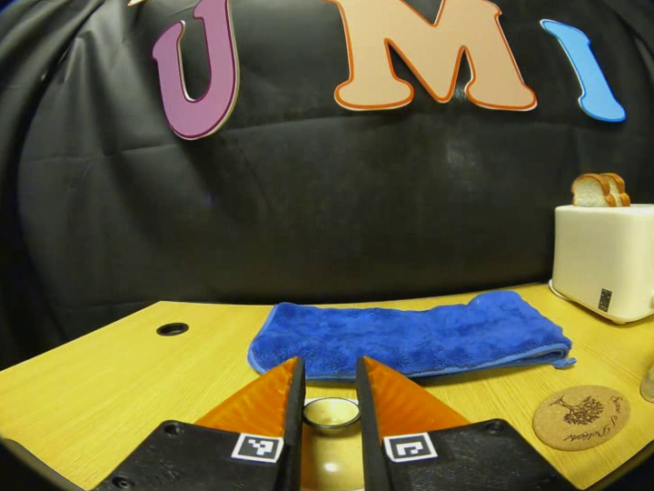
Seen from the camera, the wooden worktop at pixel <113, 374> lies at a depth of 9.6 inches.
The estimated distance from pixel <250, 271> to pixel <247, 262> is 0.7 inches.
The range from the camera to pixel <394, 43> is 13.2 inches.
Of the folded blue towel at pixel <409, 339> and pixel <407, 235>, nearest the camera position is the folded blue towel at pixel <409, 339>.
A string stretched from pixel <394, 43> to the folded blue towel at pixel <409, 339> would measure 18.3 inches.
